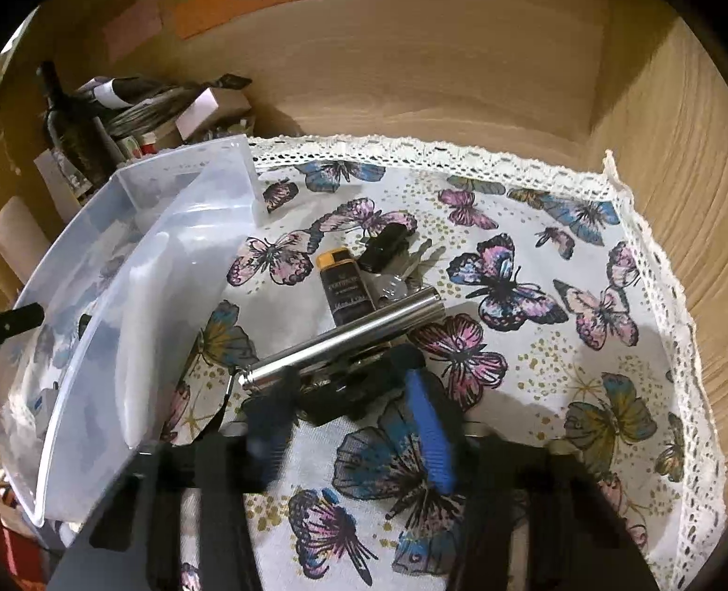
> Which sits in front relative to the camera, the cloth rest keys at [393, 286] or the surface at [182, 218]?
the cloth rest keys at [393, 286]
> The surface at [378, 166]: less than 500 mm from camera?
yes
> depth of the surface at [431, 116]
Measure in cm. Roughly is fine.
29 cm
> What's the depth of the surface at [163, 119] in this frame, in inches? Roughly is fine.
10 in
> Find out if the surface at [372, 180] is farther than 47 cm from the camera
no
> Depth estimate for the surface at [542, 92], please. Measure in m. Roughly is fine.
0.22 m
